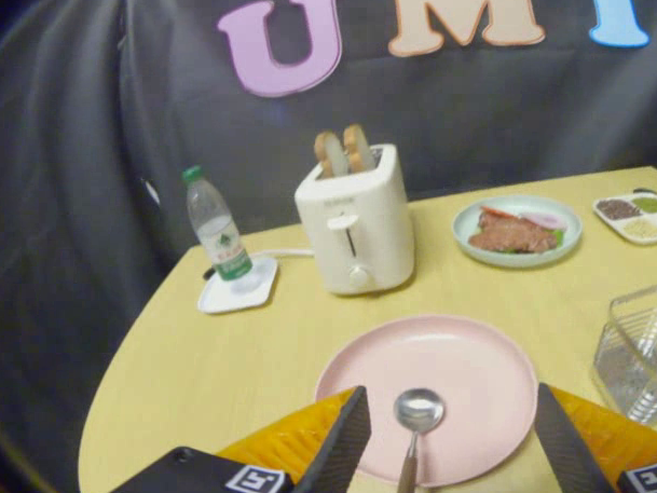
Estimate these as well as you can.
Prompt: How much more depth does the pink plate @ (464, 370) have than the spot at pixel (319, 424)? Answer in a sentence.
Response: Depth-wise, the pink plate @ (464, 370) exceeds the spot at pixel (319, 424) by 7.6 inches.

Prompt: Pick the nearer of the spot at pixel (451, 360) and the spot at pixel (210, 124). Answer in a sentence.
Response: Of the spot at pixel (451, 360) and the spot at pixel (210, 124), the lower depth value goes to the spot at pixel (451, 360).

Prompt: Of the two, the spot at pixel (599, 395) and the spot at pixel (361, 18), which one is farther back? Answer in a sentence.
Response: Of the spot at pixel (599, 395) and the spot at pixel (361, 18), the one farther from the camera is the spot at pixel (361, 18).

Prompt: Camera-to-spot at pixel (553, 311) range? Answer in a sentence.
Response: Looking through the camera, the spot at pixel (553, 311) is about 13.3 inches away.

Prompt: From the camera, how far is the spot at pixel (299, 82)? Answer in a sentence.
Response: The camera sees the spot at pixel (299, 82) at a depth of 28.5 inches.

